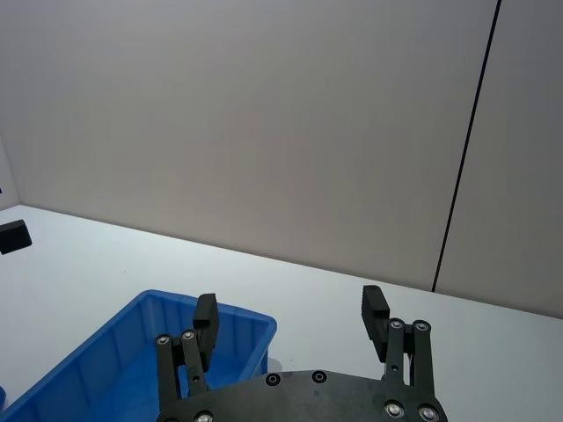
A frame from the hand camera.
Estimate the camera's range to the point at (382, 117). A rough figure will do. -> 49 cm.
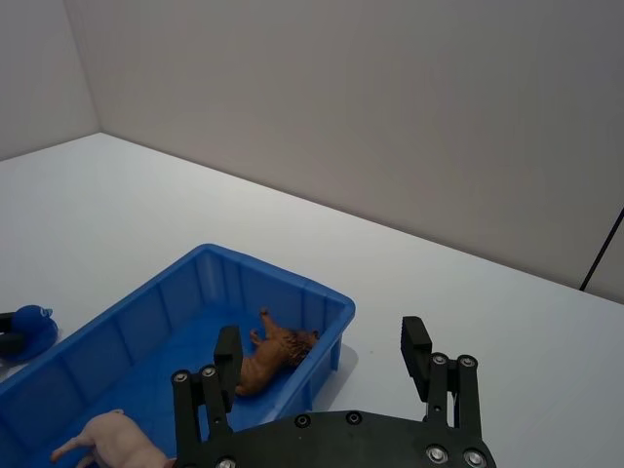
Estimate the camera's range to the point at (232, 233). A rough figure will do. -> 54 cm.
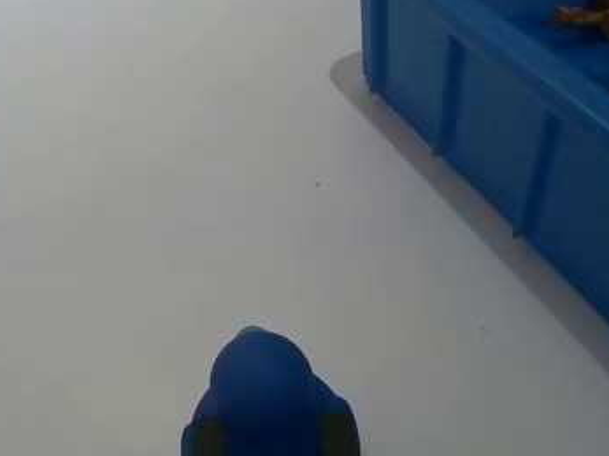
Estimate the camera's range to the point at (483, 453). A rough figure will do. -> 20 cm.
